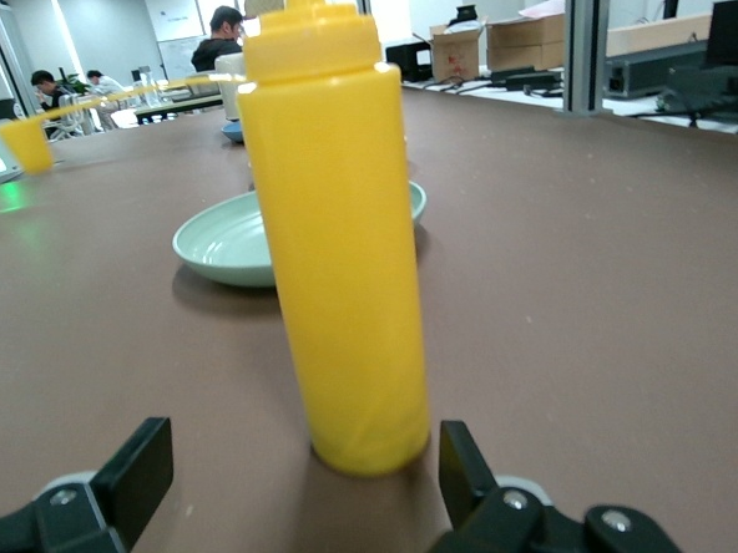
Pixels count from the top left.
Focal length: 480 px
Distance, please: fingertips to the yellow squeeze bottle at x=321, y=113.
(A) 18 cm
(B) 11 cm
(B) 11 cm
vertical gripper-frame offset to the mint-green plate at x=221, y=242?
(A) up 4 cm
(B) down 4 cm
(A) up 4 cm
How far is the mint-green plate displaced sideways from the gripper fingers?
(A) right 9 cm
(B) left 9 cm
(B) left 9 cm
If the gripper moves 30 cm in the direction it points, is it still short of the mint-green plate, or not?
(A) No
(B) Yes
(A) No
